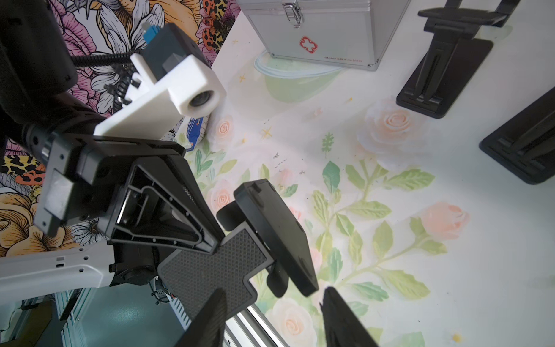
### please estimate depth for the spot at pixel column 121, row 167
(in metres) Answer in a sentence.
It's roughly 0.130 m from the lens.

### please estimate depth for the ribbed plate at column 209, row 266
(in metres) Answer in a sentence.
It's roughly 0.149 m from the lens.

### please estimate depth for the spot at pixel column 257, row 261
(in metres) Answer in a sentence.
It's roughly 0.139 m from the lens.

